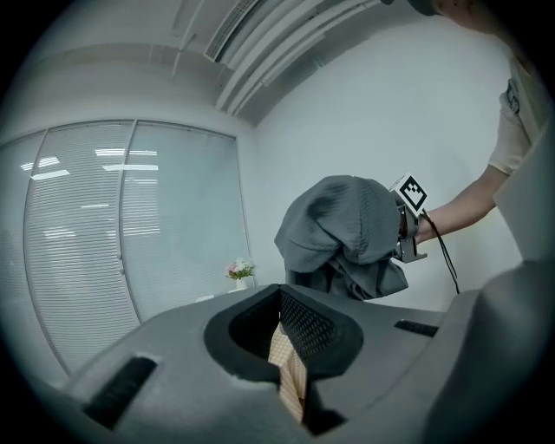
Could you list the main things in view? Grey fabric, flowers, blinds, a person's arm, a square black-and-white marker, gripper
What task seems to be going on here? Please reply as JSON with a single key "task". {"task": "handling a piece of cloth"}
Camera distance of point (212, 194) in inches? 44.6 in
How far is the grey clothes seen at (342, 226) away from point (305, 147) in inches? 48.2 in
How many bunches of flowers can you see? Just one
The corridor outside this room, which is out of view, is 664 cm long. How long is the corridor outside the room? 664 cm
What's the distance to the grey clothes seen at (342, 226) from the camera position in inches? 6.1 in
quick q: point (274, 179) under 35 in from the cam? Return a boolean. false
